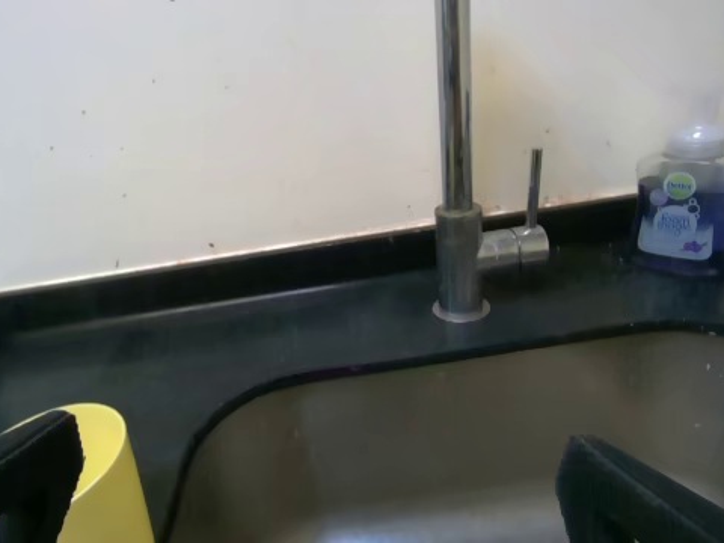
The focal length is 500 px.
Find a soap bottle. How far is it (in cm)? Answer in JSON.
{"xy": [694, 175], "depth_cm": 43.0}
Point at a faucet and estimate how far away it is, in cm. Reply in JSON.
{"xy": [469, 251], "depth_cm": 40.4}
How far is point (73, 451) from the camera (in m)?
0.096
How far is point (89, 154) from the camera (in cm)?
46.3
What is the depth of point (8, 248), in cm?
49.5
